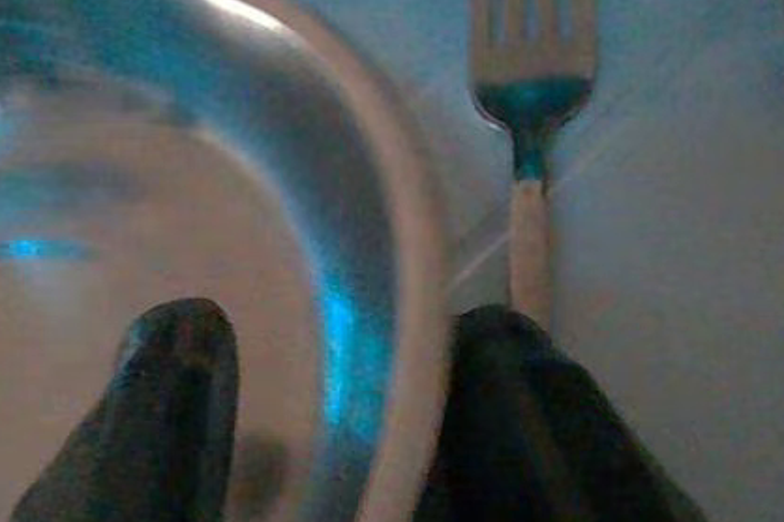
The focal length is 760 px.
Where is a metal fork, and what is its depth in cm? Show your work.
Pixel: (531, 61)
Opposite edges: (471, 89), (589, 89)
Size in pixels = 589 − 471 = 118 px
True size ≈ 2.1 cm
Depth = focal length × true size / size in pixels = 760 × 2.1 / 118 = 13.5 cm
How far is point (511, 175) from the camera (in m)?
0.130
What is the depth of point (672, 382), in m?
0.100
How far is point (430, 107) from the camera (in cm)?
14.9
